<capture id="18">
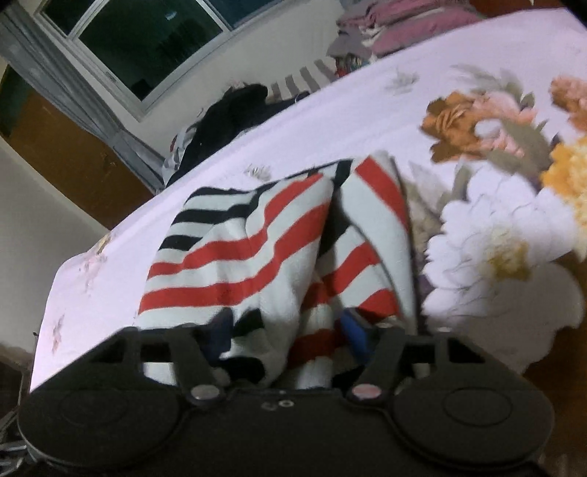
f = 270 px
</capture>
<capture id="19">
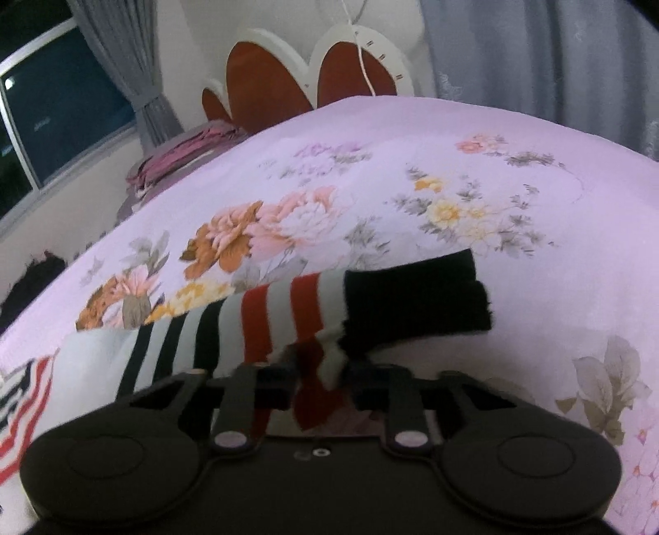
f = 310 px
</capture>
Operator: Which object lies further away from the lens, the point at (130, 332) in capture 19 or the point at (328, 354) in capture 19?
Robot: Measured from the camera, the farther of the point at (130, 332) in capture 19 and the point at (328, 354) in capture 19 is the point at (130, 332) in capture 19.
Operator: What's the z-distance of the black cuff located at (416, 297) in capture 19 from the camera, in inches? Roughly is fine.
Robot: The camera sees the black cuff located at (416, 297) in capture 19 at a depth of 6 inches.
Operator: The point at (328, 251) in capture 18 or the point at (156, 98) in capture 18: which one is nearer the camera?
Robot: Of the two, the point at (328, 251) in capture 18 and the point at (156, 98) in capture 18, the one nearest the camera is the point at (328, 251) in capture 18.
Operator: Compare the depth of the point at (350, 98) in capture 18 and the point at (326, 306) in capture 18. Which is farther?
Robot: Of the point at (350, 98) in capture 18 and the point at (326, 306) in capture 18, the one farther from the camera is the point at (350, 98) in capture 18.
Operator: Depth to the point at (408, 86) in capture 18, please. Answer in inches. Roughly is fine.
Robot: The point at (408, 86) in capture 18 sits 11 inches from the camera.
